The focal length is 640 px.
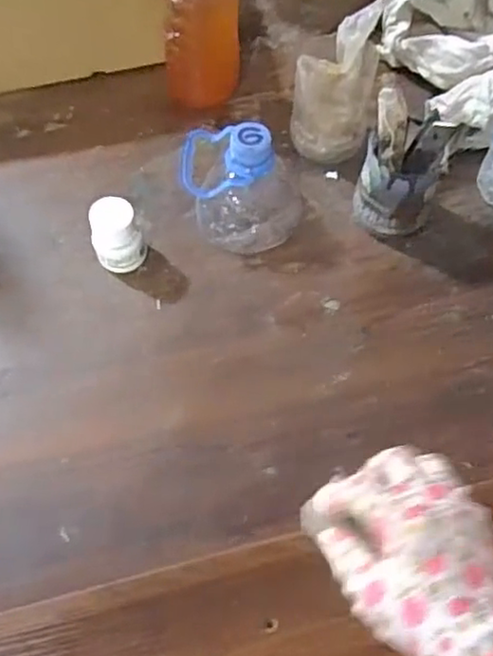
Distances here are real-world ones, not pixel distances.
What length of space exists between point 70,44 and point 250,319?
31.2 centimetres

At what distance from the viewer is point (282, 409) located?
18.51 inches

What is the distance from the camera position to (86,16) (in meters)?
0.572

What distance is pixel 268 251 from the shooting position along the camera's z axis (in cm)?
53.3

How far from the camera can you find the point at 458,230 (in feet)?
1.751

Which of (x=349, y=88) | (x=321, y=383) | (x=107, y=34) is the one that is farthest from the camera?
(x=107, y=34)

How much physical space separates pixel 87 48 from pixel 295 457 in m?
0.420

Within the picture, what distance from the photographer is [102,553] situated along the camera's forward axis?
413 millimetres

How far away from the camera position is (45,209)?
0.544 meters

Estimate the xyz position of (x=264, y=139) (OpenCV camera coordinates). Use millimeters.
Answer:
(14, -141, 482)

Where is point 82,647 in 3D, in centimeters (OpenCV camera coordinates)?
(-10.0, 19.4, 38.4)

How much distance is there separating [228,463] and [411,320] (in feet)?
0.601

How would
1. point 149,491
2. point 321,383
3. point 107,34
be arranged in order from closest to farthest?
point 149,491, point 321,383, point 107,34

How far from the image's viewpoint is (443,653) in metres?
0.308

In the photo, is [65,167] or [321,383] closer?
[321,383]

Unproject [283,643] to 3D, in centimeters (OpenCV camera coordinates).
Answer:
(2.3, 19.1, 37.9)

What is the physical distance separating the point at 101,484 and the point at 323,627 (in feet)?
0.570

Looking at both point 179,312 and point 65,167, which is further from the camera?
point 65,167

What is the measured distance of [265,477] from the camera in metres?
0.442

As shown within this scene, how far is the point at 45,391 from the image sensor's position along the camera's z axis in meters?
0.481

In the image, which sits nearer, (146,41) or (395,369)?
(395,369)

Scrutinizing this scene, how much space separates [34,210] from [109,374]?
0.540 ft

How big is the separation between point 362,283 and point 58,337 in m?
0.246
